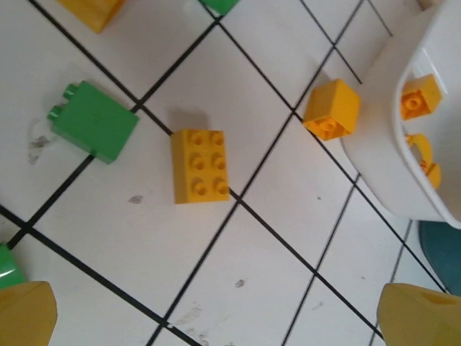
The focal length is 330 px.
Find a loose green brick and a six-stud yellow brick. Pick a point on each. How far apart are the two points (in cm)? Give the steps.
Loose green brick: at (95, 121), depth ≈ 18.5 cm
Six-stud yellow brick: at (201, 166), depth ≈ 21.0 cm
Offset in the image plane ≈ 6.4 cm
Depth offset = 21.0 − 18.5 = 2.5 cm
Total distance = √(offset in the image plane² + depth offset²) = √(6.4² + 2.5²) = 6.9 cm
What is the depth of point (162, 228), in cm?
21.4
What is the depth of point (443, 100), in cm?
42.3
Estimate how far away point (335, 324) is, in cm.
28.6
